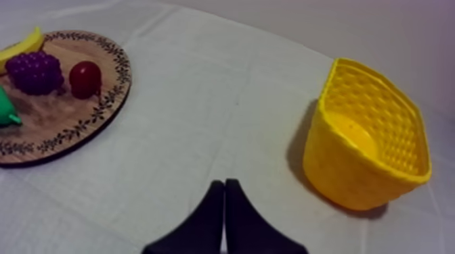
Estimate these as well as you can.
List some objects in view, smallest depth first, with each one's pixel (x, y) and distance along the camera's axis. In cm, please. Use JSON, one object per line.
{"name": "round wooden board", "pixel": [54, 123], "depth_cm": 27.6}
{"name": "purple toy grapes", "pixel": [38, 73], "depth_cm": 27.9}
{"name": "red toy cherry", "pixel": [85, 78], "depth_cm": 30.2}
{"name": "yellow toy banana", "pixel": [33, 42], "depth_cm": 33.1}
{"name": "yellow plastic basket", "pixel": [366, 146], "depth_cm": 41.2}

